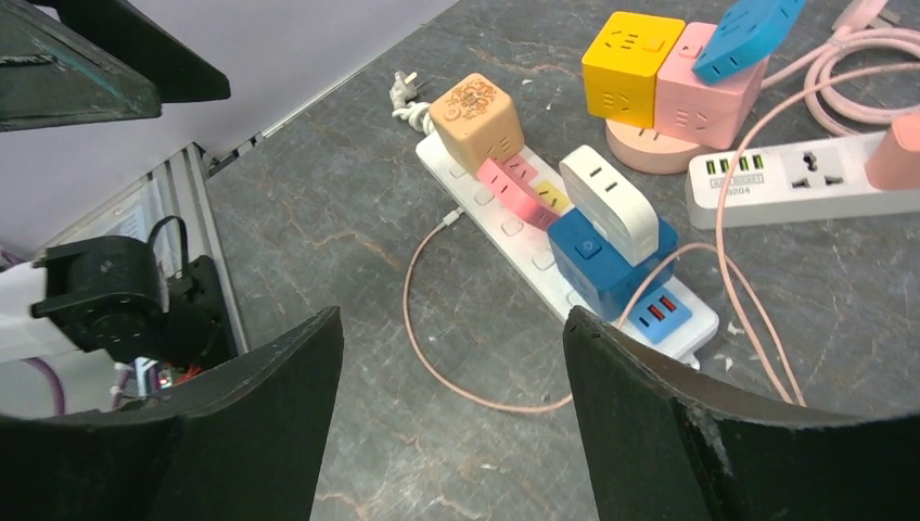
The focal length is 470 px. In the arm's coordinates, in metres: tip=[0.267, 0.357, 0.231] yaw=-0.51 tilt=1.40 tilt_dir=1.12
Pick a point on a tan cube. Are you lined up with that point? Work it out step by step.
Tan cube: pixel (474, 114)
Where the gripper would land, going straight down: (548, 427)
Error right in the picture ≈ -0.024 m
Error up in the picture ≈ 0.224 m
Picture right, in the arm's axes = (cos(yaw), sin(yaw)) = (cos(-0.51), sin(-0.51)) = (0.873, -0.488)
Picture up, in the arm's axes = (-sin(yaw), cos(yaw)) = (0.488, 0.873)
Move = error right × picture right + error up × picture up = -0.024 × (0.873, -0.488) + 0.224 × (0.488, 0.873) = (0.088, 0.207) m
Goal = tip + move = (0.267, 0.357) + (0.088, 0.207) = (0.355, 0.564) m
Length of the move = √(0.088² + 0.207²) = 0.225 m
Lined up (within 0.02 m)? 0.225 ≥ 0.02, so no
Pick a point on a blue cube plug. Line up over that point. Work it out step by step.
Blue cube plug: pixel (596, 268)
Where the gripper would land, going straight down: (548, 427)
Error right in the picture ≈ 0.048 m
Error up in the picture ≈ 0.076 m
Picture right, in the arm's axes = (cos(yaw), sin(yaw)) = (cos(-0.51), sin(-0.51)) = (0.873, -0.488)
Picture up, in the arm's axes = (-sin(yaw), cos(yaw)) = (0.488, 0.873)
Move = error right × picture right + error up × picture up = 0.048 × (0.873, -0.488) + 0.076 × (0.488, 0.873) = (0.079, 0.043) m
Goal = tip + move = (0.267, 0.357) + (0.079, 0.043) = (0.346, 0.400) m
Length of the move = √(0.079² + 0.043²) = 0.090 m
Lined up before moving (within 0.02 m)? 0.090 ≥ 0.02, so no
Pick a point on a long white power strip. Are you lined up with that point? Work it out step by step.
Long white power strip: pixel (522, 243)
Where the gripper would land, going straight down: (548, 427)
Error right in the picture ≈ -0.004 m
Error up in the picture ≈ 0.136 m
Picture right, in the arm's axes = (cos(yaw), sin(yaw)) = (cos(-0.51), sin(-0.51)) = (0.873, -0.488)
Picture up, in the arm's axes = (-sin(yaw), cos(yaw)) = (0.488, 0.873)
Move = error right × picture right + error up × picture up = -0.004 × (0.873, -0.488) + 0.136 × (0.488, 0.873) = (0.063, 0.121) m
Goal = tip + move = (0.267, 0.357) + (0.063, 0.121) = (0.330, 0.478) m
Length of the move = √(0.063² + 0.121²) = 0.136 m
Lined up (within 0.02 m)? 0.136 ≥ 0.02, so no
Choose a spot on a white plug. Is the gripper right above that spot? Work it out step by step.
White plug: pixel (604, 195)
Where the gripper would land, going straight down: (548, 427)
Error right in the picture ≈ 0.057 m
Error up in the picture ≈ 0.088 m
Picture right, in the arm's axes = (cos(yaw), sin(yaw)) = (cos(-0.51), sin(-0.51)) = (0.873, -0.488)
Picture up, in the arm's axes = (-sin(yaw), cos(yaw)) = (0.488, 0.873)
Move = error right × picture right + error up × picture up = 0.057 × (0.873, -0.488) + 0.088 × (0.488, 0.873) = (0.093, 0.049) m
Goal = tip + move = (0.267, 0.357) + (0.093, 0.049) = (0.360, 0.406) m
Length of the move = √(0.093² + 0.049²) = 0.105 m
Lined up (within 0.02 m)? 0.105 ≥ 0.02, so no
